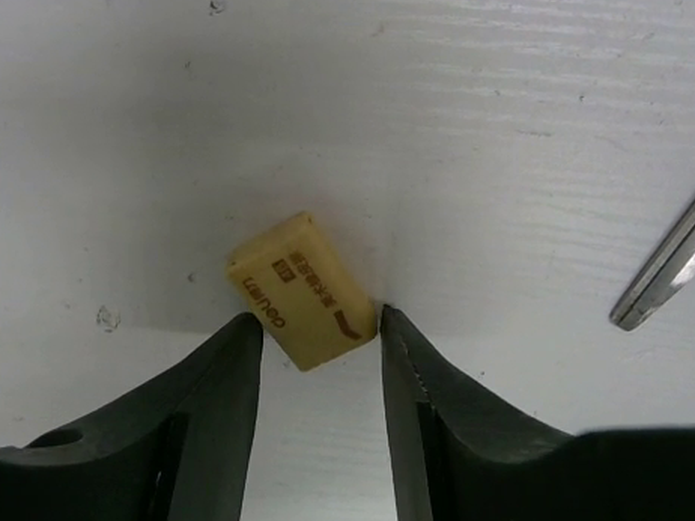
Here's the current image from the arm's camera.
The actual distance between the spot at x=485, y=283 and the spot at x=193, y=0 is close to 9.2 cm.
The distance from the camera to the spot at x=522, y=167 is 13.2 cm.
As the crow flies, the spot at x=421, y=298 to the spot at x=378, y=32 is 6.5 cm.
Seen from the camera, of the spot at x=656, y=419 and the spot at x=378, y=32 the further one is the spot at x=656, y=419.
From the viewpoint of this photo, the spot at x=193, y=0 is 11.7 cm away.
From the lens, the spot at x=485, y=283 is about 14.7 cm away.
The straight-line distance between the spot at x=522, y=167 and the spot at x=656, y=419 is 8.8 cm.
